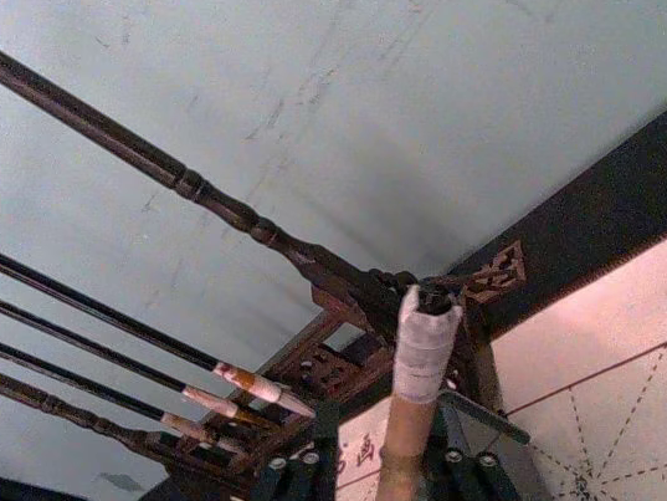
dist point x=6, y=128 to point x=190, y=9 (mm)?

173

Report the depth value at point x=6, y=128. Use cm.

35.5

